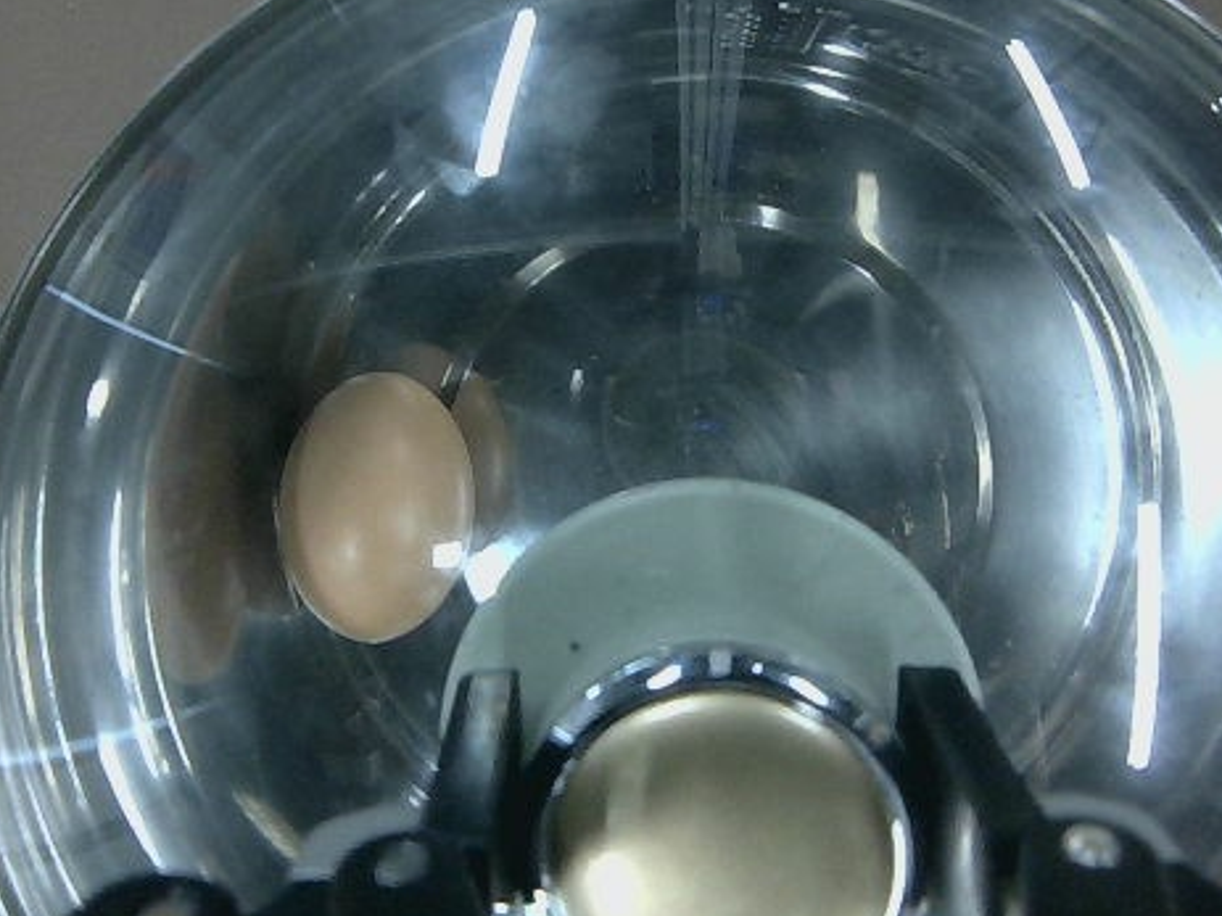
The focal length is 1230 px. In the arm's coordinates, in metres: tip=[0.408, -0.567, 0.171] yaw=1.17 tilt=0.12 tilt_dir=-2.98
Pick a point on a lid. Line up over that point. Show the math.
Lid: at (1133, 323)
Where the gripper would land: (705, 737)
Error right in the picture: about 0.091 m
Error up in the picture: about 0.049 m
Picture right, in the arm's axes = (cos(yaw), sin(yaw)) = (cos(1.17), sin(1.17)) = (0.390, 0.921)
Picture up, in the arm's axes = (-sin(yaw), cos(yaw)) = (-0.921, 0.390)
Move = error right * picture right + error up * picture up = 0.091 * (0.390, 0.921) + 0.049 * (-0.921, 0.390) = (-0.010, 0.103) m
New position = tip + move = (0.408, -0.567) + (-0.010, 0.103) = (0.398, -0.464) m
Length of the move = sqrt((-0.010)^2 + 0.103^2) = 0.103 m
Already lined up (within 0.02 m)? 0.103 >= 0.02, so no
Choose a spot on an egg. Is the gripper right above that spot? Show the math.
Egg: at (378, 479)
Where the gripper would land: (705, 737)
Error right in the picture: about -0.068 m
Error up in the picture: about 0.019 m
Picture right, in the arm's axes = (cos(yaw), sin(yaw)) = (cos(1.17), sin(1.17)) = (0.390, 0.921)
Picture up, in the arm's axes = (-sin(yaw), cos(yaw)) = (-0.921, 0.390)
Move = error right * picture right + error up * picture up = -0.068 * (0.390, 0.921) + 0.019 * (-0.921, 0.390) = (-0.044, -0.055) m
New position = tip + move = (0.408, -0.567) + (-0.044, -0.055) = (0.364, -0.622) m
Length of the move = sqrt((-0.044)^2 + (-0.055)^2) = 0.070 m
Lined up (within 0.02 m)? 0.070 >= 0.02, so no
